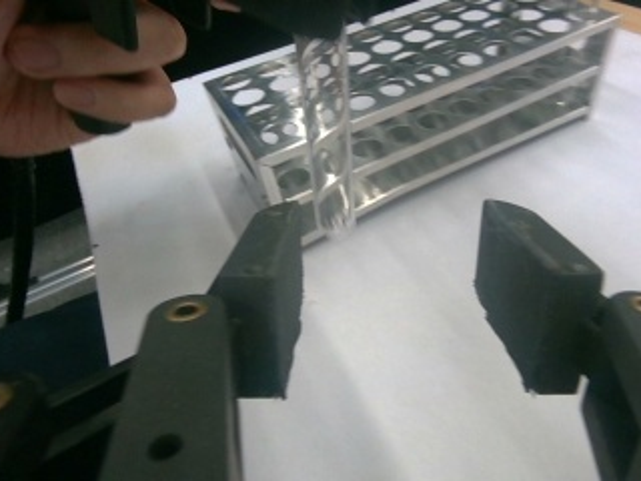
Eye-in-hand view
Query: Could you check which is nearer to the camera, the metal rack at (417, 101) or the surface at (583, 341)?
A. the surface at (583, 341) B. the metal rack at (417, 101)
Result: A
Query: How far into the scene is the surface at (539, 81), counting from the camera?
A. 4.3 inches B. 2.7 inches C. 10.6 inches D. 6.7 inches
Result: C
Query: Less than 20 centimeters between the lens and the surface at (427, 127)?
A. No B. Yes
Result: A
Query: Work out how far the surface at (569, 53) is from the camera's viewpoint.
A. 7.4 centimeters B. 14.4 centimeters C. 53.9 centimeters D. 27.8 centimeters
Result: D
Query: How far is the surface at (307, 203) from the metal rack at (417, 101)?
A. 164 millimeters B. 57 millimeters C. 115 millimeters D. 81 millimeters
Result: D
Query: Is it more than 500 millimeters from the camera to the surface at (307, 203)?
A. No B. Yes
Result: A
